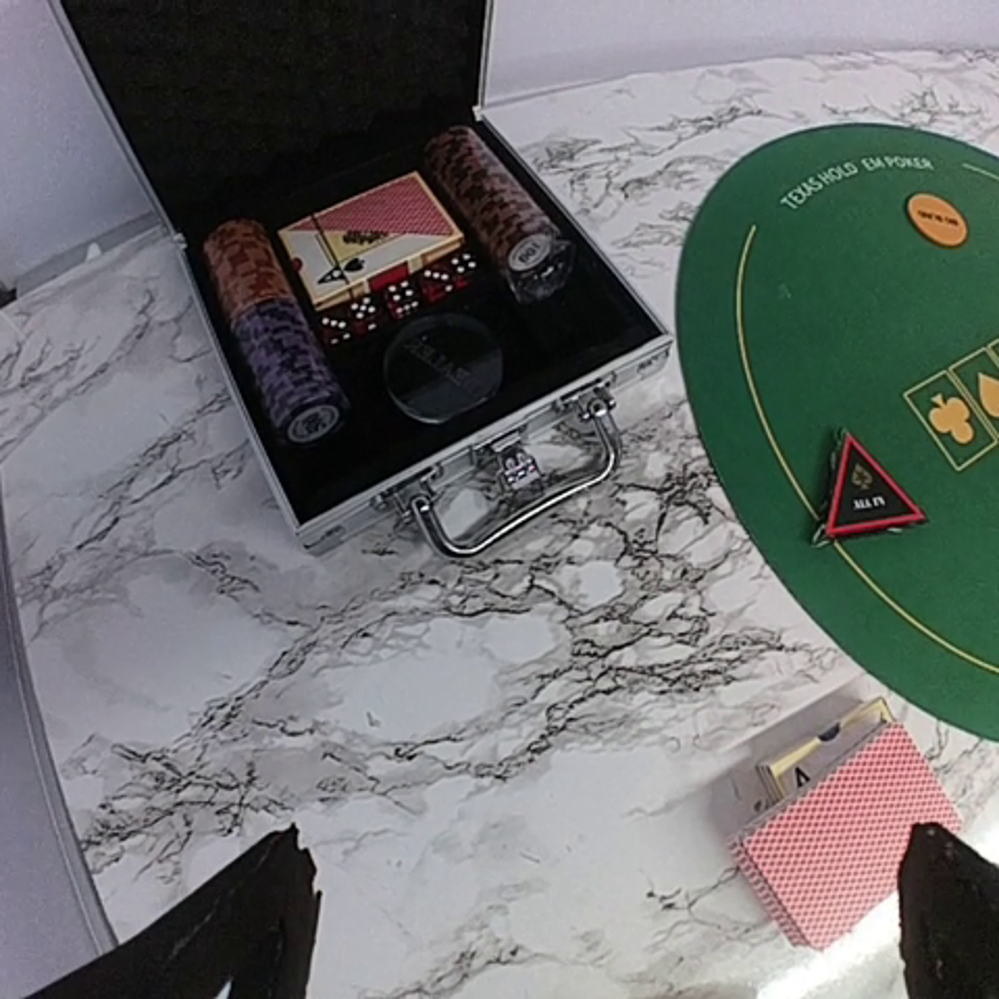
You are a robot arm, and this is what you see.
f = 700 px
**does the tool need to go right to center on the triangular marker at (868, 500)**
yes

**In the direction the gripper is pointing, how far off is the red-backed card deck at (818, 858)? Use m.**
Approx. 0.113 m.

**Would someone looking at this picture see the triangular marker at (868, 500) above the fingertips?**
Yes.

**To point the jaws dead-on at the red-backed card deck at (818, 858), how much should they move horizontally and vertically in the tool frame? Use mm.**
The gripper should go 90 mm right and 150 mm down.

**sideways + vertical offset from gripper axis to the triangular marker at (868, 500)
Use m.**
The alignment correction needed for the triangular marker at (868, 500) in the gripper frame is 0.138 m right and 0.050 m down.

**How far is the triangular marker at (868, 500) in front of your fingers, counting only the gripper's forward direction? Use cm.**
I'd say 25.4 cm.

